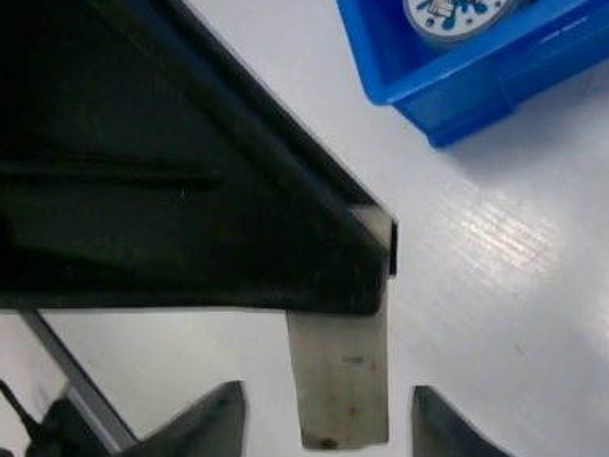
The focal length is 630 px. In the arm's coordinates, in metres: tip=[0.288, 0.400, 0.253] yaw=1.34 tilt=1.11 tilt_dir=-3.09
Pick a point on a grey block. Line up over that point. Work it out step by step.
Grey block: pixel (339, 368)
Spot straight below the gripper: (325, 398)
Error right in the picture ≈ 0.012 m
Error up in the picture ≈ 0.006 m
Picture right, in the arm's axes = (cos(yaw), sin(yaw)) = (cos(1.34), sin(1.34)) = (0.229, 0.973)
Picture up, in the arm's axes = (-sin(yaw), cos(yaw)) = (-0.973, 0.229)
Move = error right × picture right + error up × picture up = 0.012 × (0.229, 0.973) + 0.006 × (-0.973, 0.229) = (-0.003, 0.013) m
Target = tip + move = (0.288, 0.400) + (-0.003, 0.013) = (0.285, 0.413) m
Distance to move = √((-0.003)² + 0.013²) = 0.013 m
Lined up to begin with (within 0.02 m)? 0.013 < 0.02, so yes
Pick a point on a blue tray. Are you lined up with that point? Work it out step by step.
Blue tray: pixel (576, 35)
Spot straight below the gripper: (325, 398)
Error right in the picture ≈ 0.037 m
Error up in the picture ≈ 0.179 m
Picture right, in the arm's axes = (cos(yaw), sin(yaw)) = (cos(1.34), sin(1.34)) = (0.229, 0.973)
Picture up, in the arm's axes = (-sin(yaw), cos(yaw)) = (-0.973, 0.229)
Move = error right × picture right + error up × picture up = 0.037 × (0.229, 0.973) + 0.179 × (-0.973, 0.229) = (-0.166, 0.077) m
Target = tip + move = (0.288, 0.400) + (-0.166, 0.077) = (0.122, 0.477) m
Distance to move = √((-0.166)² + 0.077²) = 0.183 m
Lined up (within 0.02 m)? 0.183 ≥ 0.02, so no
